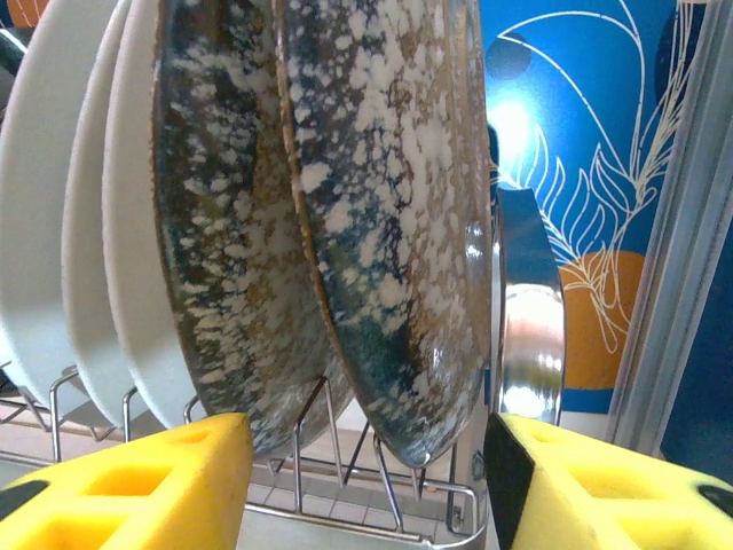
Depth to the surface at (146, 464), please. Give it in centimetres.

7

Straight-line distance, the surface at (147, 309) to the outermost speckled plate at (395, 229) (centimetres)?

7

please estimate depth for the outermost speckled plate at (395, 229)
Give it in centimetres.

8

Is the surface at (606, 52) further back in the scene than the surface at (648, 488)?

yes

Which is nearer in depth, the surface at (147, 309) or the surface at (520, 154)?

surface at (147, 309)

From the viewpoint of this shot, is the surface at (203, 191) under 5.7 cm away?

no

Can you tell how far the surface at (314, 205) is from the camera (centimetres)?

7

